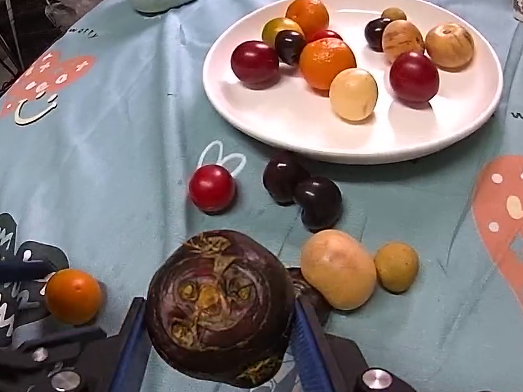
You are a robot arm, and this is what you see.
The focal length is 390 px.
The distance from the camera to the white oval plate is 11.5 inches.
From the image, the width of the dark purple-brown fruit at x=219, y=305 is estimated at 1.6 inches.
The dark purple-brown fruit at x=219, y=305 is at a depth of 4.0 inches.
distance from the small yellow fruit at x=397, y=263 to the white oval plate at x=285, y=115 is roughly 6.0 inches
